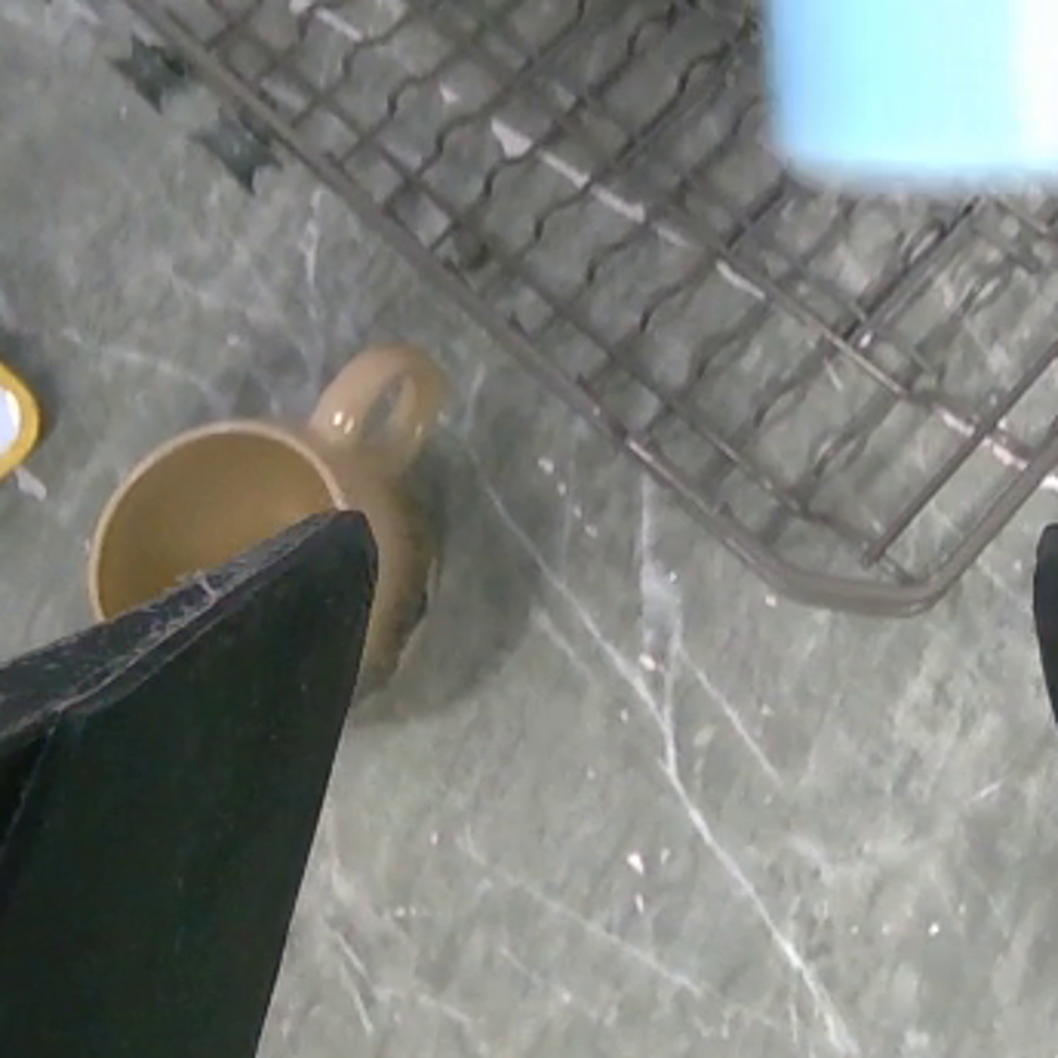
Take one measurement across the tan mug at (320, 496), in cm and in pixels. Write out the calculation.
True size ≈ 8.7 cm
Endpoints: (148, 458), (424, 520)
Apparent size = √((424 - 148)² + (520 - 458)²) = 283 px
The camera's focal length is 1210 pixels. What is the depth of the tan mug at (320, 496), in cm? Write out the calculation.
Depth = focal length × true size / apparent size = 1210 × 8.7 / 283 = 37.2 cm
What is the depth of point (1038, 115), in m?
0.170
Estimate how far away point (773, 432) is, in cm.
44.8
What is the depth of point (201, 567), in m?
0.408
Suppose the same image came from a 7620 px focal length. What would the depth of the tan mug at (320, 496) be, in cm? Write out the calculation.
Depth = focal length × true size / apparent size = 7620 × 8.7 / 283 = 234.3 cm
